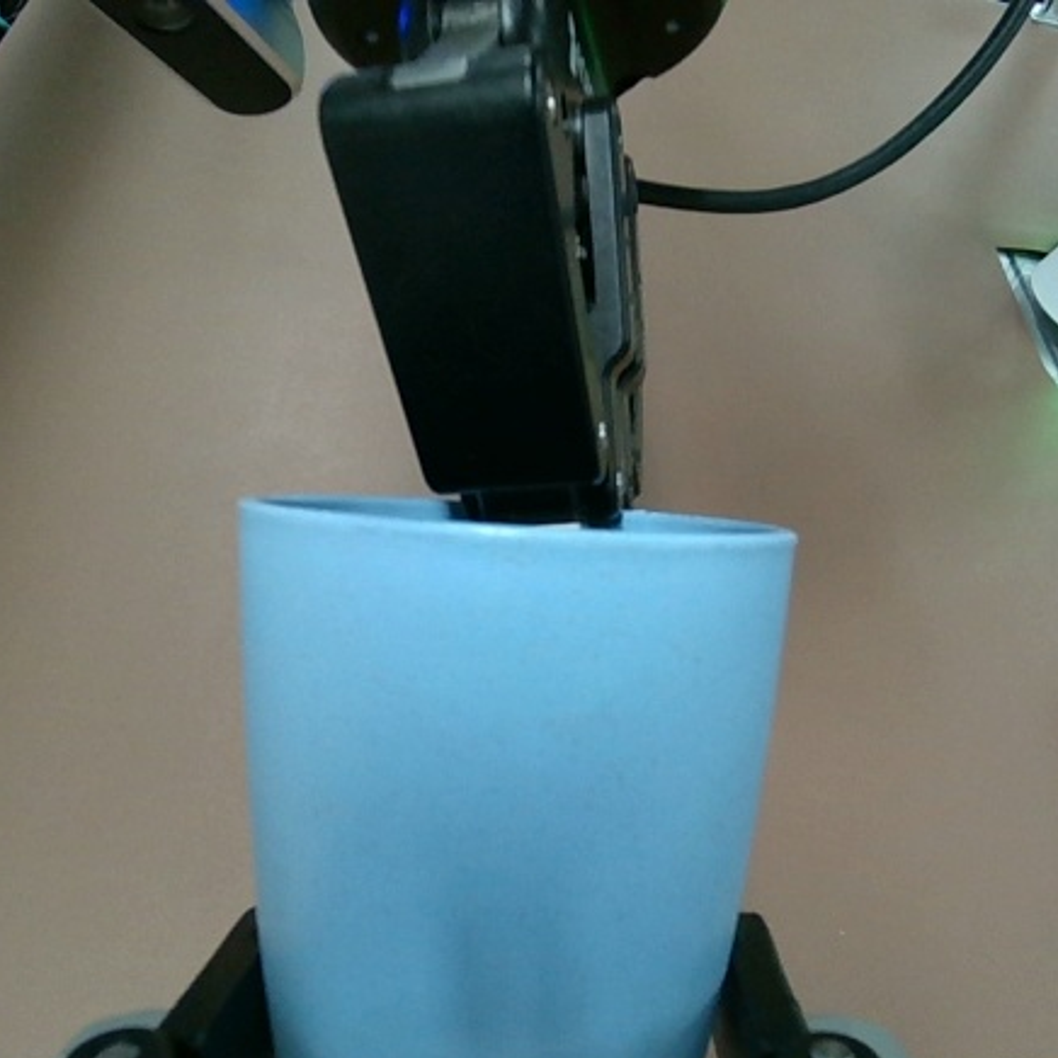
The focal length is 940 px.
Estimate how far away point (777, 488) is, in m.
0.670
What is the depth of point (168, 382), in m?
0.625
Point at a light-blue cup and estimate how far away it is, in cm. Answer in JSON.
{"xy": [510, 721], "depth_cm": 11.8}
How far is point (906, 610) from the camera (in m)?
0.628
